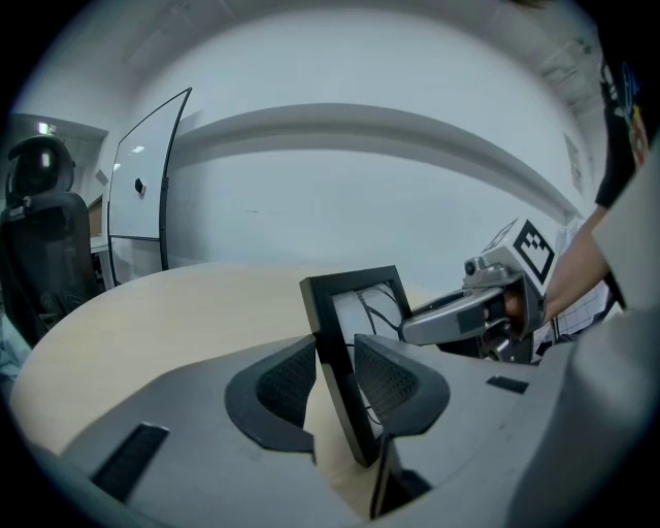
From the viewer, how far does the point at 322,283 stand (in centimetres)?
11.0

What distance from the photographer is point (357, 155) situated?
665mm

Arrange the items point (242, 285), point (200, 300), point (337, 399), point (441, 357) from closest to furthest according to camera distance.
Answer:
1. point (441, 357)
2. point (337, 399)
3. point (200, 300)
4. point (242, 285)

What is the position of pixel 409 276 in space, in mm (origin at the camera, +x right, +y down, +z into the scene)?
(407, 72, 761)

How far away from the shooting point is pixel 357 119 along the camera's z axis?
0.580m

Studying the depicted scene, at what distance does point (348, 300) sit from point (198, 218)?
1.148 metres

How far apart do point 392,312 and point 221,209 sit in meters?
1.018

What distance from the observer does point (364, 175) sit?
2.244ft

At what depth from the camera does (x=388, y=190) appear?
687 mm

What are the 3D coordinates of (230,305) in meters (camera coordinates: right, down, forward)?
(-0.217, 0.092, 0.294)

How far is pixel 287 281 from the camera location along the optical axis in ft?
1.573

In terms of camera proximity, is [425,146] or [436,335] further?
[425,146]

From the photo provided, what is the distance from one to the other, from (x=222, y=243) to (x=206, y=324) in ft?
2.524

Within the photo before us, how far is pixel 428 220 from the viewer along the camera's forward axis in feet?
2.284

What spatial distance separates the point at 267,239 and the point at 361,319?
779mm

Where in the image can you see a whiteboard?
(144, 206)

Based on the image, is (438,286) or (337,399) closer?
(337,399)

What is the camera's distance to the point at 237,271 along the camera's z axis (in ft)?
1.634
